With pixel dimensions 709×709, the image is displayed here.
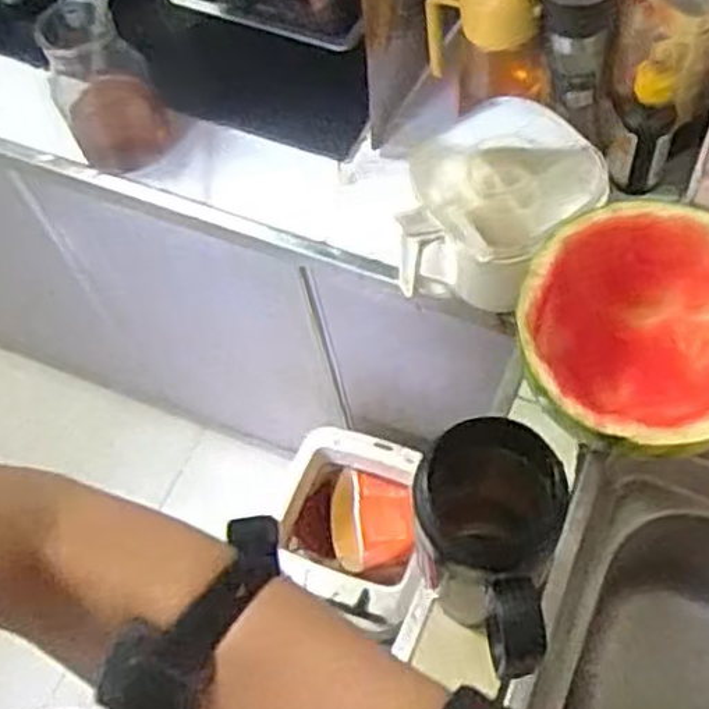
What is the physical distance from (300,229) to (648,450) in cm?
39.3

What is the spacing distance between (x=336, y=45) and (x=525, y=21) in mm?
272

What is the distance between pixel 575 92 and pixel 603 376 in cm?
24.2

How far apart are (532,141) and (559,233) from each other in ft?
0.319

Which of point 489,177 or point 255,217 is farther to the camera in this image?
point 255,217

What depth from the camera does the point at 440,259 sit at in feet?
2.652

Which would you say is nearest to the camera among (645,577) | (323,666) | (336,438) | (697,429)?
(323,666)

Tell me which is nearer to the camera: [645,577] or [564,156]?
[564,156]

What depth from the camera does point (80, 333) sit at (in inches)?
65.07

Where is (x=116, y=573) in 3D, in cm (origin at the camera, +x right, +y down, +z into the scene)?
(-8.3, 7.6, 33.8)

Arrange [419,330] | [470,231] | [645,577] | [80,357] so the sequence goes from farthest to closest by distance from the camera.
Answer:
[80,357]
[419,330]
[645,577]
[470,231]

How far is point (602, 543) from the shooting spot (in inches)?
28.07

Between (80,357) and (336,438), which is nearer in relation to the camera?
(336,438)

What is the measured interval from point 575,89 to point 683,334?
0.225m

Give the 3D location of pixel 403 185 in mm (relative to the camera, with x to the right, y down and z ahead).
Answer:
(46, -159, 870)

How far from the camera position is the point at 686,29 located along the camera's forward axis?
2.286 ft

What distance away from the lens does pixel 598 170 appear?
0.722 m

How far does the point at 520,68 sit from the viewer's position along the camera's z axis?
0.825 m

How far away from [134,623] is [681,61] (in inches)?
24.40

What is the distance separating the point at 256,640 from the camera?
327 millimetres

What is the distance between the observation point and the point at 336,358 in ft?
3.522

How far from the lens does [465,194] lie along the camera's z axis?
75.5 centimetres

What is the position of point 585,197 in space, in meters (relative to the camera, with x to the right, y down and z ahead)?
(0.185, -0.126, 0.730)
